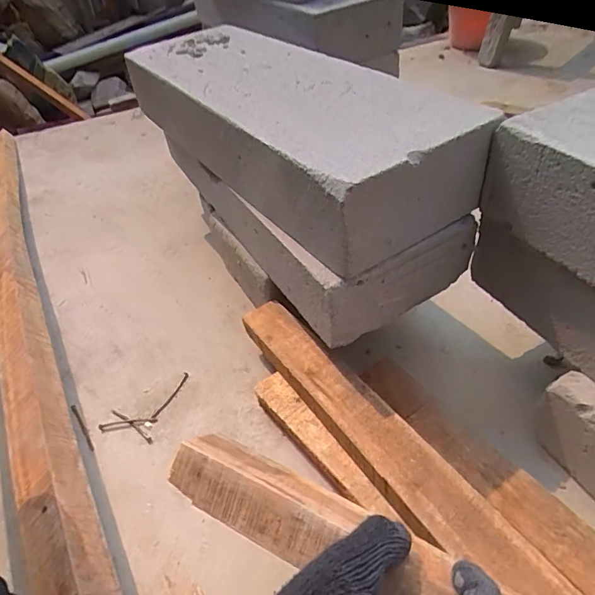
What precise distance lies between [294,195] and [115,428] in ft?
1.249

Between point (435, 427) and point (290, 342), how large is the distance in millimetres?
195

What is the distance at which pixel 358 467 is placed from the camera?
1.539 feet

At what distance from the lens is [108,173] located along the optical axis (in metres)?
1.200

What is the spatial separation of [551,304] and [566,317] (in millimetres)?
19

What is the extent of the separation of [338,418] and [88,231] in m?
0.785

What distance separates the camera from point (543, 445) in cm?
50.1

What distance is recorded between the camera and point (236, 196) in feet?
1.958

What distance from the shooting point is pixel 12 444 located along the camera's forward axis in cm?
51.2

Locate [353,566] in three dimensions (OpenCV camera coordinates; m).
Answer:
(0.031, 0.148, 0.250)

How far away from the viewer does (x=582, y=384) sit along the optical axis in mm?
453

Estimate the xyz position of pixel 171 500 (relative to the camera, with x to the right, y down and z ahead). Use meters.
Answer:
(-0.141, 0.226, 0.506)

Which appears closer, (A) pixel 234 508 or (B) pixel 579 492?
(A) pixel 234 508

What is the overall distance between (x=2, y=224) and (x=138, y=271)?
0.288m

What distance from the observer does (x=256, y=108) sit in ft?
1.744

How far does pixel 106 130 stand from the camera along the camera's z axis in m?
1.459

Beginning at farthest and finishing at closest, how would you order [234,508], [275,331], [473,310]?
1. [473,310]
2. [275,331]
3. [234,508]

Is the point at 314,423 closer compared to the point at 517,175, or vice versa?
the point at 517,175

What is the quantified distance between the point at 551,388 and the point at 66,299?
0.762 meters

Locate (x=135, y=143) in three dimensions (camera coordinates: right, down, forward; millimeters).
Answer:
(-472, -448, 1322)

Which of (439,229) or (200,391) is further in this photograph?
(200,391)

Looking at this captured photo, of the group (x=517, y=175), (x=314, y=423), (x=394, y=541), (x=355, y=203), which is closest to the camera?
(x=394, y=541)

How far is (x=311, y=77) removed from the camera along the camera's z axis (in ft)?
1.962
